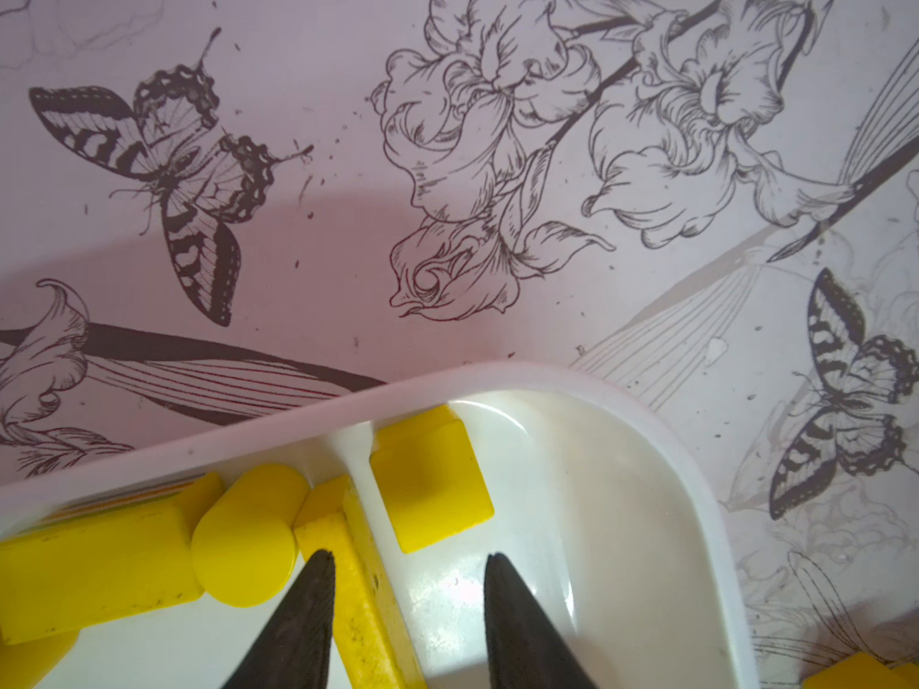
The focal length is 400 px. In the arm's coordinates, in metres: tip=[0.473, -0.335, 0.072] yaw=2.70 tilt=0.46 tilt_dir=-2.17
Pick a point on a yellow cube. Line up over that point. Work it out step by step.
Yellow cube: at (425, 466)
Spot straight below the gripper: (406, 530)
Gap right in the image ≈ 0.006 m
Gap up in the image ≈ 0.018 m
Image right, in the arm's axes = (cos(yaw), sin(yaw)) = (cos(2.70), sin(2.70)) = (-0.904, 0.427)
Image up, in the arm's axes = (-sin(yaw), cos(yaw)) = (-0.427, -0.904)
Move = gap right × image right + gap up × image up = 0.006 × (-0.904, 0.427) + 0.018 × (-0.427, -0.904) = (-0.013, -0.014) m
New position = tip + move = (0.473, -0.335) + (-0.013, -0.014) = (0.460, -0.349) m
Length of the move = √((-0.013)² + (-0.014)²) = 0.019 m
Lined up already (within 0.02 m)? 0.019 < 0.02, so yes
